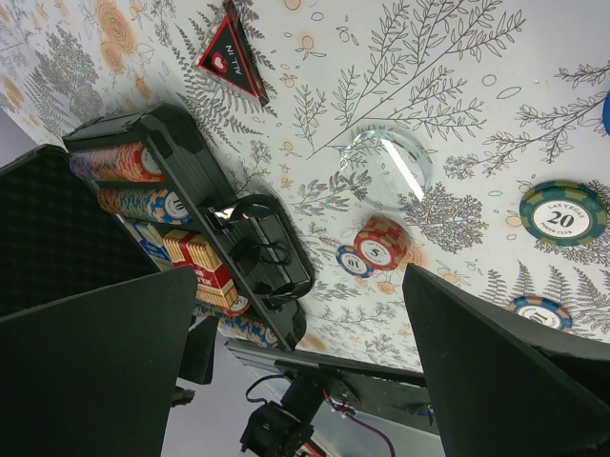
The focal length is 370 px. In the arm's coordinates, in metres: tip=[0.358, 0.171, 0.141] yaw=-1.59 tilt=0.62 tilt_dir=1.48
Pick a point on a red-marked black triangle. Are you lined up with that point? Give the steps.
Red-marked black triangle: pixel (223, 59)
Spot straight below the gripper: (424, 124)
Offset right in the image ≈ -0.149 m
Offset up in the image ≈ 0.006 m
Image right, in the arm's axes = (cos(yaw), sin(yaw)) = (cos(-1.59), sin(-1.59)) = (-0.019, -1.000)
Image up, in the arm's axes = (-sin(yaw), cos(yaw)) = (1.000, -0.019)
Move = offset right · image right + offset up · image up = -0.149 · (-0.019, -1.000) + 0.006 · (1.000, -0.019) = (0.009, 0.149) m
Target = tip + move = (0.358, 0.171) + (0.009, 0.149) = (0.367, 0.320) m
Length of the move = √(0.009² + 0.149²) = 0.149 m
Lined up (within 0.02 m)? 0.149 ≥ 0.02, so no
